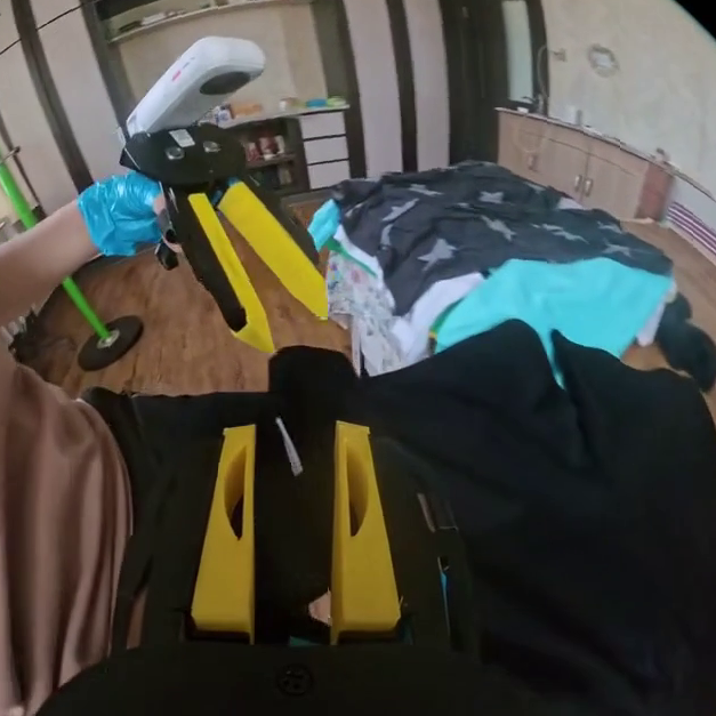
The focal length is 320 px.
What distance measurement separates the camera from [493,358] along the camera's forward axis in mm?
427

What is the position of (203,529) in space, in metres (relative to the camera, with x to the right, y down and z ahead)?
(-0.037, 0.041, 0.063)

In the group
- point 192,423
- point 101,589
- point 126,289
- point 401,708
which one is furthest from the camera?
point 126,289

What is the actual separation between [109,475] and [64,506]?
5.8 centimetres

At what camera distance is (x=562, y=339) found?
484 millimetres

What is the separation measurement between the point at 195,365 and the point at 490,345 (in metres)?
1.403

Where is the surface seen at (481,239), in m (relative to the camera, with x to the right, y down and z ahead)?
(0.241, -0.234, 0.598)

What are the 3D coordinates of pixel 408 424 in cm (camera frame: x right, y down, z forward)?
(6.0, 7.5, 36.9)

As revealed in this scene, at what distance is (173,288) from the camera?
6.774 feet

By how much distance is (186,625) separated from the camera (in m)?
0.042

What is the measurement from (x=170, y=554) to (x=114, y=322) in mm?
2291

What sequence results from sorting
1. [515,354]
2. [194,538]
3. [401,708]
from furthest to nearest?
[515,354]
[194,538]
[401,708]

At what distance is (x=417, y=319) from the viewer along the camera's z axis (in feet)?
1.862

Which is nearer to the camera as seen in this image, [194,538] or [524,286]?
[194,538]

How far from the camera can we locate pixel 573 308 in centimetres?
50.7

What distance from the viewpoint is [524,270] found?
0.521 m

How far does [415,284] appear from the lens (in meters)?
0.597

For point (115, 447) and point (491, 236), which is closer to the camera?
point (115, 447)

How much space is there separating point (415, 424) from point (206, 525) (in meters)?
0.326

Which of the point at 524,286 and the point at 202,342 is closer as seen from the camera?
the point at 524,286

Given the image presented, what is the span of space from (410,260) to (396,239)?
0.077 meters

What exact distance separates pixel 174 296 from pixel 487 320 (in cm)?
210.4

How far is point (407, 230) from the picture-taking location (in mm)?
681
